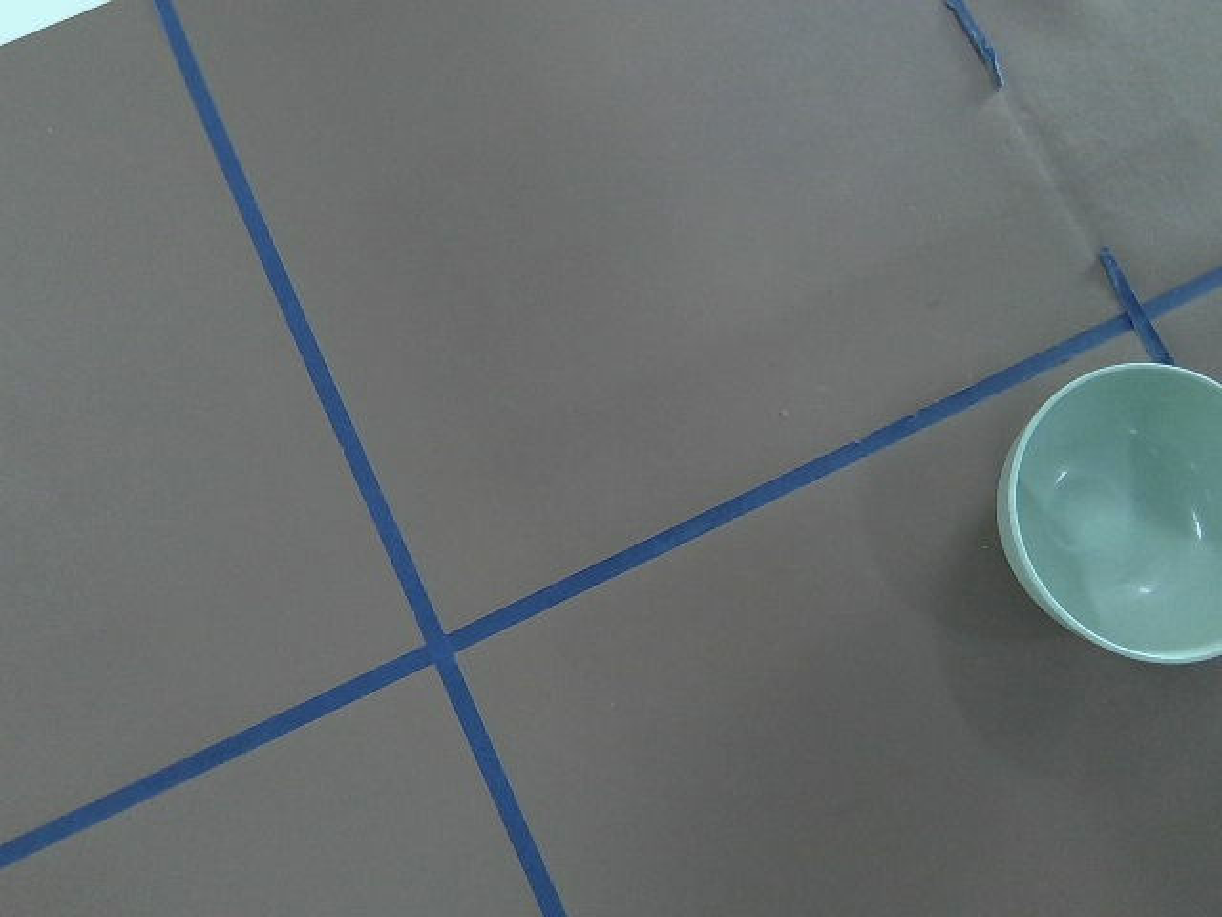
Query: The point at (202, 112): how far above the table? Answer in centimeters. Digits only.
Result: 0.0
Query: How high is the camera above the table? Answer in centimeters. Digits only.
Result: 44.5
